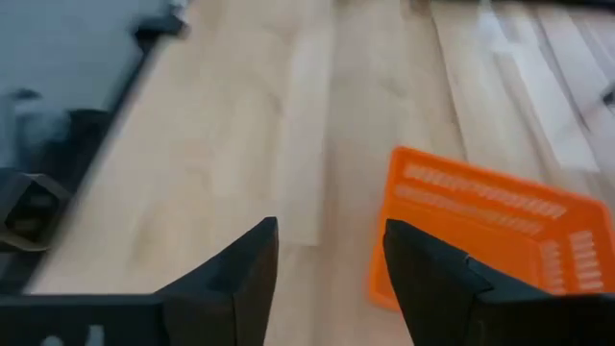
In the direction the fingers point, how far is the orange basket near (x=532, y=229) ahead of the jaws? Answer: 12.3 cm from the fingertips.
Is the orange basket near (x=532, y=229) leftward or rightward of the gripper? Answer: I'm going with right.
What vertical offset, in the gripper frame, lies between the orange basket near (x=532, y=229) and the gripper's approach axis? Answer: 7.3 cm down in the tool frame.
